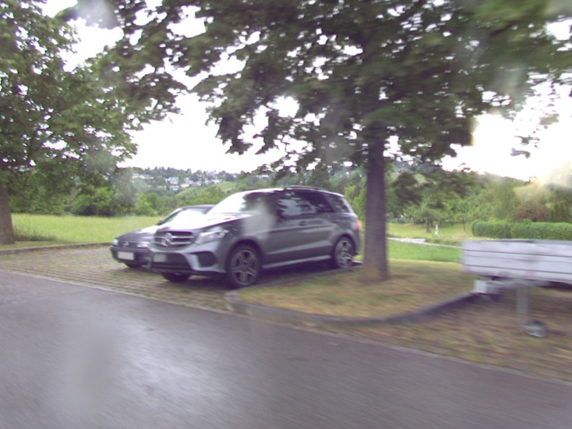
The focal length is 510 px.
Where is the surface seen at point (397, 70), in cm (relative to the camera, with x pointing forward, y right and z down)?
(642, 143, -178)

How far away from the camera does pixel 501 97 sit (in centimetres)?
701

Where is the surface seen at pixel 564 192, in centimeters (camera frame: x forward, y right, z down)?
(5172, 2871, -220)

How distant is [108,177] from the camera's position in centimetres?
1785

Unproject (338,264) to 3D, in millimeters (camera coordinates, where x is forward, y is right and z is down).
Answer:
(10456, 1071, 984)

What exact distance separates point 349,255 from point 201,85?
5111 mm

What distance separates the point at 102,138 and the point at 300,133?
998cm

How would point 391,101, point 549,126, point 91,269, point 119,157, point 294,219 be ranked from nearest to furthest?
1. point 391,101
2. point 294,219
3. point 549,126
4. point 91,269
5. point 119,157

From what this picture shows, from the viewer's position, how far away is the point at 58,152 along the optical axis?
16.9m

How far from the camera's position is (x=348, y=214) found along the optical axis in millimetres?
11055

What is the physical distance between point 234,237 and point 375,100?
3023mm

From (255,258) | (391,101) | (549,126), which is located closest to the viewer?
(391,101)

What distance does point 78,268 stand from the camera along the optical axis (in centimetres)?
1147

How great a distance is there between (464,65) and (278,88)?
163 inches

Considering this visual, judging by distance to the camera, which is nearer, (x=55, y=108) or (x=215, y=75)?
(x=215, y=75)

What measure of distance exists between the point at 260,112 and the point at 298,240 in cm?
251

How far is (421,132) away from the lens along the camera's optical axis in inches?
257

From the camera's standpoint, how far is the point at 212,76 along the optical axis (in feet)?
23.3

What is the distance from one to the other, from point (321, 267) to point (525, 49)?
6.77 m

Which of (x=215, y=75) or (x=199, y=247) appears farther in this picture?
(x=199, y=247)

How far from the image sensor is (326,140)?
9927 millimetres

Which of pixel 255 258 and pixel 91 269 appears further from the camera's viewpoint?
pixel 91 269

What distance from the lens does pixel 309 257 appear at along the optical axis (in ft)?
32.1
